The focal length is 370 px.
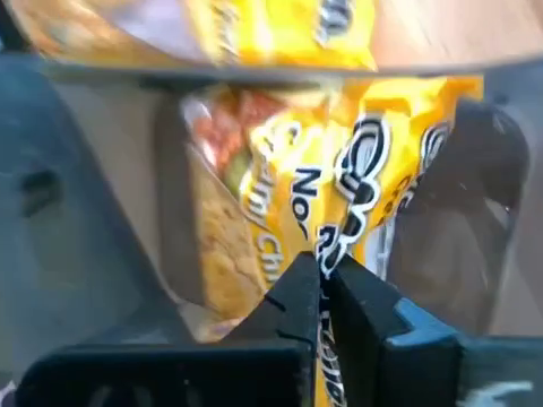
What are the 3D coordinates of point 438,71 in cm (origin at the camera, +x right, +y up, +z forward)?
(6.4, 5.1, 13.8)

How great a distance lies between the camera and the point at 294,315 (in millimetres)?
66

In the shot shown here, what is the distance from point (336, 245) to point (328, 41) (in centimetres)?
8.5

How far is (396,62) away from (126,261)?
18.8 centimetres

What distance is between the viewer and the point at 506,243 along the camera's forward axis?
0.469 feet

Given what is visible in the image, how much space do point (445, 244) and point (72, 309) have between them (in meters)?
0.22

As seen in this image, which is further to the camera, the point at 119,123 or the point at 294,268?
the point at 119,123

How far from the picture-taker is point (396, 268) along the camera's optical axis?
16.3 centimetres

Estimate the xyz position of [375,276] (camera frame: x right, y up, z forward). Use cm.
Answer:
(2.4, -1.7, 8.4)

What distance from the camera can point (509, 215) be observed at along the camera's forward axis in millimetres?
140

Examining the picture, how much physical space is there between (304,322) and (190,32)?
0.15 m

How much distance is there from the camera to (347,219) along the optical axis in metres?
0.11

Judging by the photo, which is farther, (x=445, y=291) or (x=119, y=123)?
(x=119, y=123)

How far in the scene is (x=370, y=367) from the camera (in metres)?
0.06

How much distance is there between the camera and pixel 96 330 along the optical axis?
0.23m

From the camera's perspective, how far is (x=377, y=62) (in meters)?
0.15

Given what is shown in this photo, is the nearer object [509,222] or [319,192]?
[319,192]
